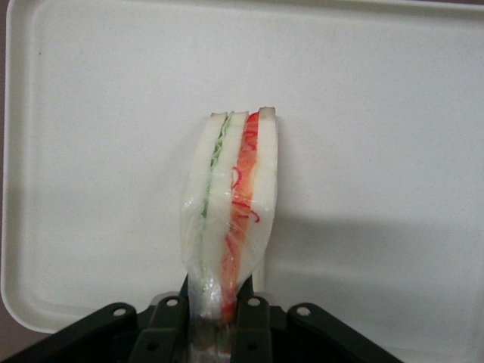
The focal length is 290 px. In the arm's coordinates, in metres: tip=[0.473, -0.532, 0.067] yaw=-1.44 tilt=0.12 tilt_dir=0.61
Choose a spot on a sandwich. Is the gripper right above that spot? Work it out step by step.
Sandwich: at (231, 219)
Spot straight below the gripper: (222, 279)
Error right in the image ≈ 0.008 m
Error up in the image ≈ 0.038 m
Image right, in the arm's axes = (cos(yaw), sin(yaw)) = (cos(-1.44), sin(-1.44)) = (0.130, -0.991)
Image up, in the arm's axes = (-sin(yaw), cos(yaw)) = (0.991, 0.130)
Move = error right × image right + error up × image up = 0.008 × (0.130, -0.991) + 0.038 × (0.991, 0.130) = (0.039, -0.003) m
Goal = tip + move = (0.473, -0.532) + (0.039, -0.003) = (0.512, -0.535) m
Length of the move = √(0.039² + (-0.003)²) = 0.039 m
Lined up (within 0.02 m)? 0.039 ≥ 0.02, so no
